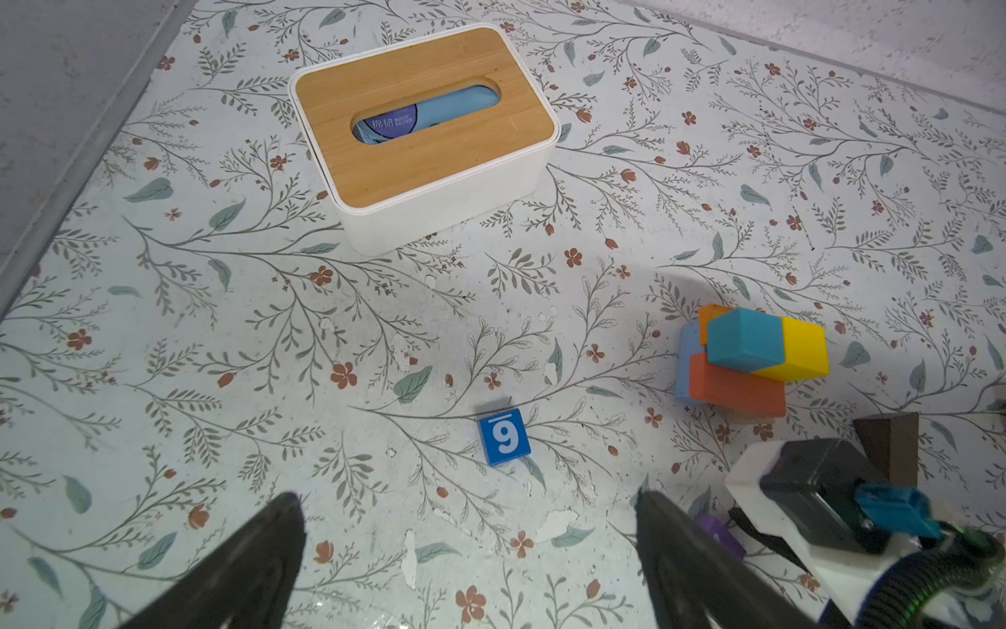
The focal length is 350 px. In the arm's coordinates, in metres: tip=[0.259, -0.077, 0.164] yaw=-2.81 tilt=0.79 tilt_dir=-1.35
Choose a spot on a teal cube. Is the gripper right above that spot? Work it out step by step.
Teal cube: at (745, 346)
Spot straight below the gripper: (444, 467)
Error right in the picture ≈ 0.181 m
Error up in the picture ≈ 0.067 m
Picture right, in the arm's axes = (cos(yaw), sin(yaw)) = (cos(-2.81), sin(-2.81)) = (-0.946, -0.326)
Picture up, in the arm's axes = (-sin(yaw), cos(yaw)) = (0.326, -0.946)
Move = error right · picture right + error up · picture up = 0.181 · (-0.946, -0.326) + 0.067 · (0.326, -0.946) = (-0.149, -0.122) m
New position = tip + move = (0.259, -0.077) + (-0.149, -0.122) = (0.110, -0.199) m
Distance to move = √((-0.149)² + (-0.122)²) = 0.193 m
Lined up (within 0.02 m)? 0.193 ≥ 0.02, so no
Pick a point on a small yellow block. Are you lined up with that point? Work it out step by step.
Small yellow block: at (805, 365)
Spot straight below the gripper: (444, 467)
Error right in the picture ≈ 0.218 m
Error up in the picture ≈ 0.056 m
Picture right, in the arm's axes = (cos(yaw), sin(yaw)) = (cos(-2.81), sin(-2.81)) = (-0.946, -0.326)
Picture up, in the arm's axes = (-sin(yaw), cos(yaw)) = (0.326, -0.946)
Move = error right · picture right + error up · picture up = 0.218 · (-0.946, -0.326) + 0.056 · (0.326, -0.946) = (-0.188, -0.124) m
New position = tip + move = (0.259, -0.077) + (-0.188, -0.124) = (0.071, -0.201) m
Distance to move = √((-0.188)² + (-0.124)²) = 0.225 m
Lined up (within 0.02 m)? 0.225 ≥ 0.02, so no
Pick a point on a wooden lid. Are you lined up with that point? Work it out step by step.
Wooden lid: at (354, 90)
Spot straight below the gripper: (444, 467)
Error right in the picture ≈ -0.073 m
Error up in the picture ≈ 0.244 m
Picture right, in the arm's axes = (cos(yaw), sin(yaw)) = (cos(-2.81), sin(-2.81)) = (-0.946, -0.326)
Picture up, in the arm's axes = (-sin(yaw), cos(yaw)) = (0.326, -0.946)
Move = error right · picture right + error up · picture up = -0.073 · (-0.946, -0.326) + 0.244 · (0.326, -0.946) = (0.149, -0.207) m
New position = tip + move = (0.259, -0.077) + (0.149, -0.207) = (0.408, -0.284) m
Distance to move = √(0.149² + (-0.207)²) = 0.255 m
Lined up (within 0.02 m)? 0.255 ≥ 0.02, so no
